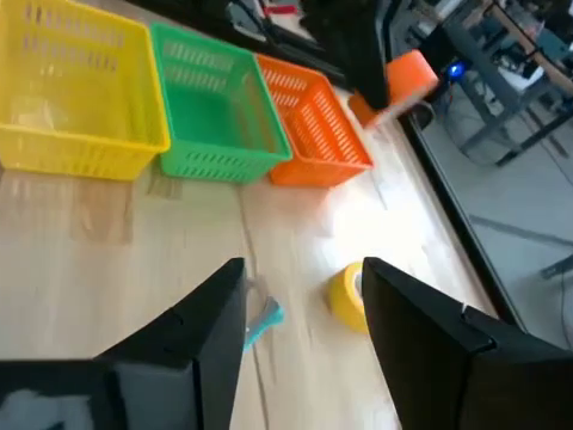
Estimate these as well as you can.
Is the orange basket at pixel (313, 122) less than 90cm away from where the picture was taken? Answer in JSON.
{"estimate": true}
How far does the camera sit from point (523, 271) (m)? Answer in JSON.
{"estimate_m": 2.538}
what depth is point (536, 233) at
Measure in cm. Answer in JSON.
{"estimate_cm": 297.7}
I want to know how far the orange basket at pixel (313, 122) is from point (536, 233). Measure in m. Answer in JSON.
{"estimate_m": 3.121}
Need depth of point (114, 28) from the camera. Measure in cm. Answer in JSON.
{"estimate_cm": 32.9}
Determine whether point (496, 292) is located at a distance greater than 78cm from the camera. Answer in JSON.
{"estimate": false}
